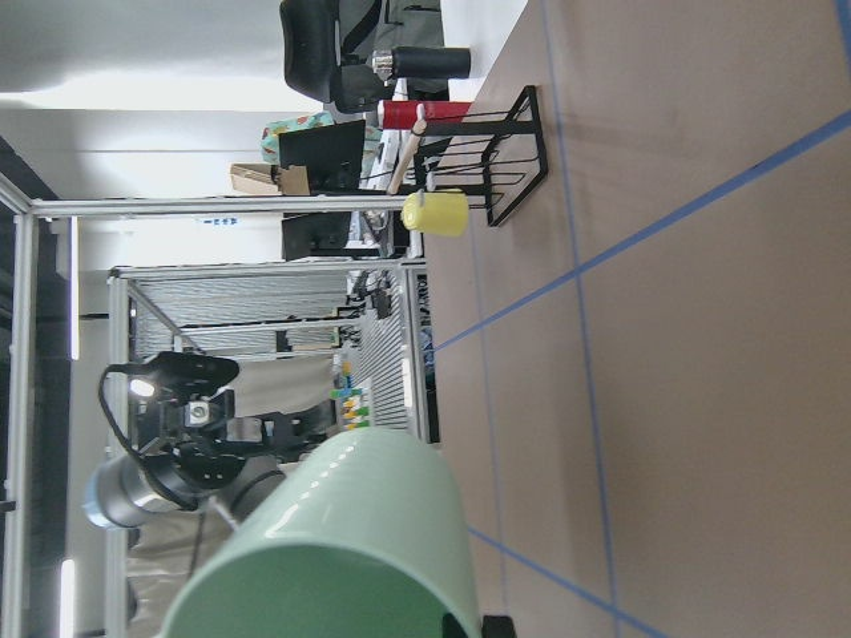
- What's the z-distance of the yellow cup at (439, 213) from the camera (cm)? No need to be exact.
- About 96 cm
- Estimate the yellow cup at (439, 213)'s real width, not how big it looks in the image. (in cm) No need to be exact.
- About 6 cm
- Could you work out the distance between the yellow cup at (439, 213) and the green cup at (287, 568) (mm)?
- About 799 mm
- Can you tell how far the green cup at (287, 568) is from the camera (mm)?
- About 203 mm
